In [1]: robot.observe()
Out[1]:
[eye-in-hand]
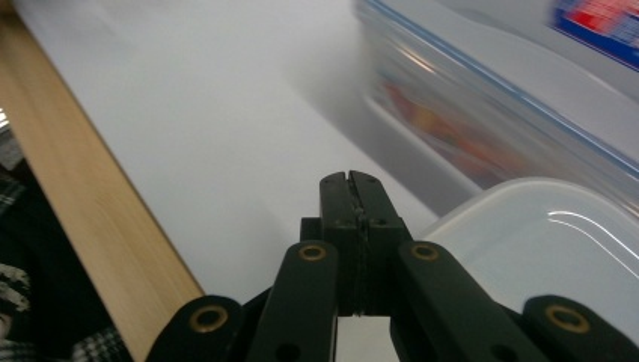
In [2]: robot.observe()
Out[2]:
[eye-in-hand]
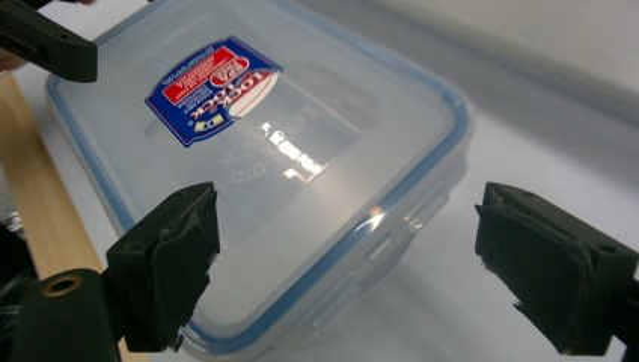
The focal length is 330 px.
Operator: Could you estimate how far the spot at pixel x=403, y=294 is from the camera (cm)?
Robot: roughly 15.5 cm
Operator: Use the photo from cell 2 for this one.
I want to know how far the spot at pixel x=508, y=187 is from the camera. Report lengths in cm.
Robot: roughly 9.0 cm
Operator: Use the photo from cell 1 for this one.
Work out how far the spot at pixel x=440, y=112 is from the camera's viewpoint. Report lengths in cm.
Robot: roughly 20.2 cm
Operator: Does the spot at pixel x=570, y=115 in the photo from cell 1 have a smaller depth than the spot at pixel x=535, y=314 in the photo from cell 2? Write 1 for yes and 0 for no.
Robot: 0
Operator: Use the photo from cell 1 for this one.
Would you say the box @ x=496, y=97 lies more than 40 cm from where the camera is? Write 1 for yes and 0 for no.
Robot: 0
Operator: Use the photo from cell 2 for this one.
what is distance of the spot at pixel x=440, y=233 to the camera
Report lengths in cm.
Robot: roughly 16.4 cm
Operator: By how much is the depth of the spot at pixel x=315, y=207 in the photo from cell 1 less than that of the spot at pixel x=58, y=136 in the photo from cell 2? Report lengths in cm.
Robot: 8.4 cm
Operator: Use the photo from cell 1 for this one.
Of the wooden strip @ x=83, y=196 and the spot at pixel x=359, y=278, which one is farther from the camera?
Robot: the wooden strip @ x=83, y=196
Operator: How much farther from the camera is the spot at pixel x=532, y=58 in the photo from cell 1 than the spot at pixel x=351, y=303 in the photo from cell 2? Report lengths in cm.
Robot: 5.6 cm
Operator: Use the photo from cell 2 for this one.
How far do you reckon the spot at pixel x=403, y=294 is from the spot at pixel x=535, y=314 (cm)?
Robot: roughly 8.4 cm
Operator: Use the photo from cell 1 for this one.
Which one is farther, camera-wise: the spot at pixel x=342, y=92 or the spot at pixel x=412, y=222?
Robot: the spot at pixel x=342, y=92
